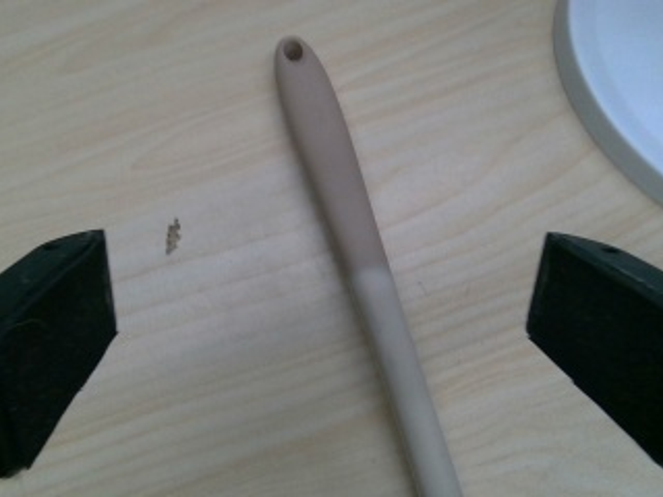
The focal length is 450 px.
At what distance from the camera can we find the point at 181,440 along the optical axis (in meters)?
0.16

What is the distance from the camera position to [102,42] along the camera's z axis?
21.6 cm

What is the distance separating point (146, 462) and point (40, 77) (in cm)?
18.7

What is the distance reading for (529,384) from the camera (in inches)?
6.62

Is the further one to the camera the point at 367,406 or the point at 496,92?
the point at 496,92

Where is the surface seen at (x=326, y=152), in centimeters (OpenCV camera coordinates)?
(-0.3, -3.8, 18.0)

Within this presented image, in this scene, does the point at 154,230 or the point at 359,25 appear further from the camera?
the point at 359,25

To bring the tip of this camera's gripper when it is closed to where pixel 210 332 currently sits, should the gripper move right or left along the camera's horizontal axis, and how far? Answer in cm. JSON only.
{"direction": "left", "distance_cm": 4.6}

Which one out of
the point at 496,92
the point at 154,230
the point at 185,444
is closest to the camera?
the point at 185,444

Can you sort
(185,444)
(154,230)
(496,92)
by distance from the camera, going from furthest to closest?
(496,92) → (154,230) → (185,444)

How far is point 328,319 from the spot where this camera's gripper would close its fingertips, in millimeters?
63

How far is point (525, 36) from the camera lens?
0.724ft

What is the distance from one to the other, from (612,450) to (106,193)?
0.711ft

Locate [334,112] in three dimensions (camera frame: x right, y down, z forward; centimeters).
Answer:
(0.1, -5.6, 18.8)

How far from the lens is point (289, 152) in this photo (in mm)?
197

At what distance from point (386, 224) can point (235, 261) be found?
0.06 m

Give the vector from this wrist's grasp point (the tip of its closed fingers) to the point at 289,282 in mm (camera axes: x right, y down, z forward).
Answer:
(-16, 6, 64)

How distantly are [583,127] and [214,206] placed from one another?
163 millimetres

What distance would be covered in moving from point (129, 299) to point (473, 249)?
139mm

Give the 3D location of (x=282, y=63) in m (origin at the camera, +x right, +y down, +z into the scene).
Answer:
(-0.022, -0.082, 0.197)

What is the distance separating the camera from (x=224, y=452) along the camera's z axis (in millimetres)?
157

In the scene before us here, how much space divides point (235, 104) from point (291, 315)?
102 mm

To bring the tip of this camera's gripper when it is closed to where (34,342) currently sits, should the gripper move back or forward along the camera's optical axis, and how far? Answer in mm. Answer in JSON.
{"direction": "back", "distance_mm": 51}

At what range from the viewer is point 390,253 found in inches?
7.21

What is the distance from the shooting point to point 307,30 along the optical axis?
0.22 metres

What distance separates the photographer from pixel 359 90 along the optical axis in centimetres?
20.9
